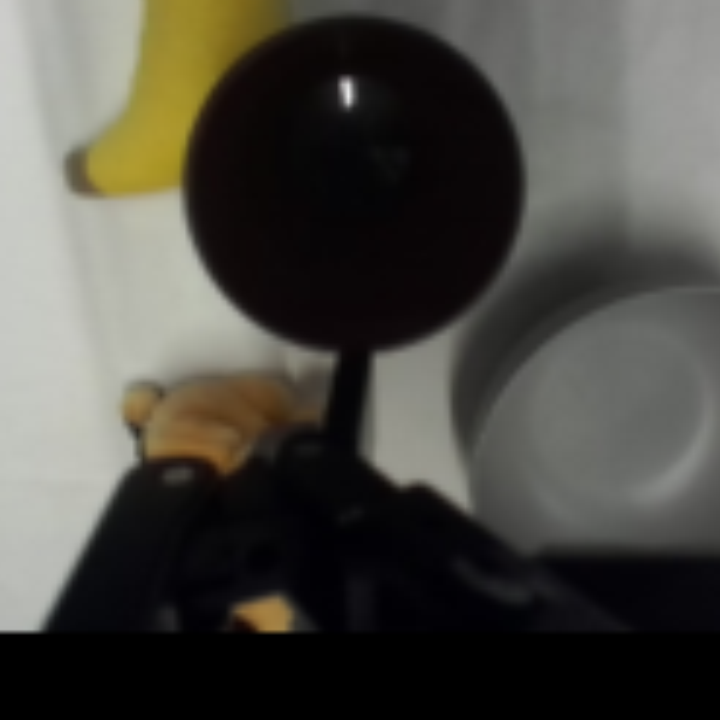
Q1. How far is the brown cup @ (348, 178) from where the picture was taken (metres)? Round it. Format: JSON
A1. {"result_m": 0.30}

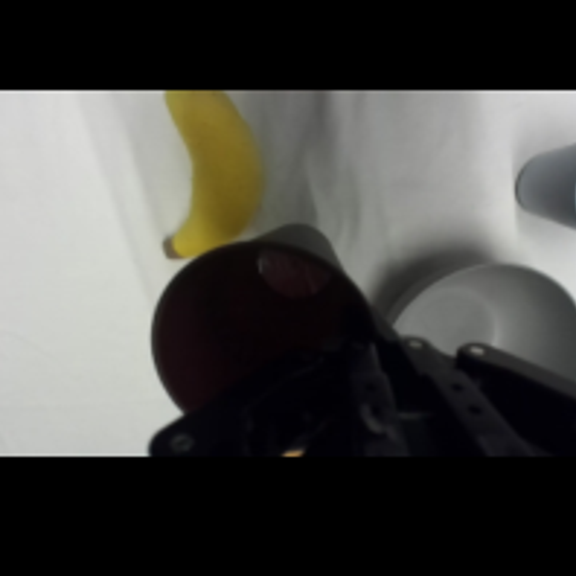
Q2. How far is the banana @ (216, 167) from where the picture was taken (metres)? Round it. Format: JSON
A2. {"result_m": 0.27}

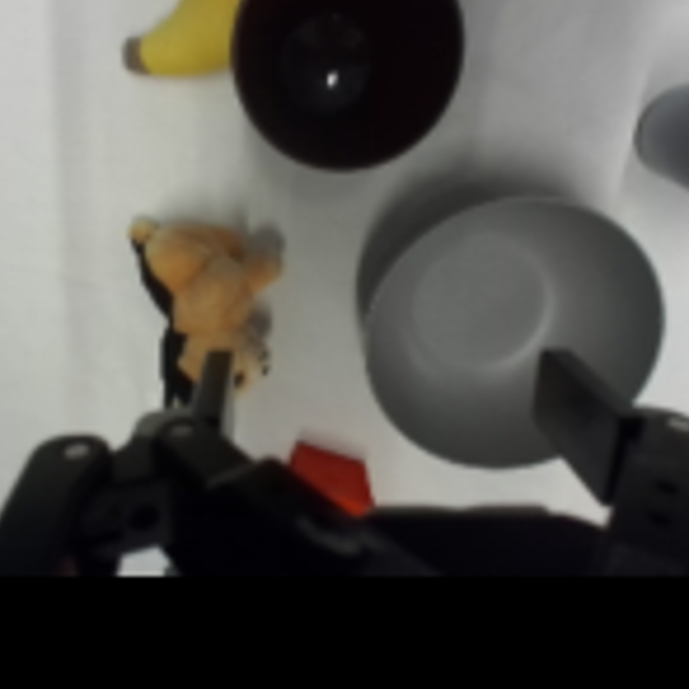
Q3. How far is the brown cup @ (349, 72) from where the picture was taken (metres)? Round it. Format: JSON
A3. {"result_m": 0.34}

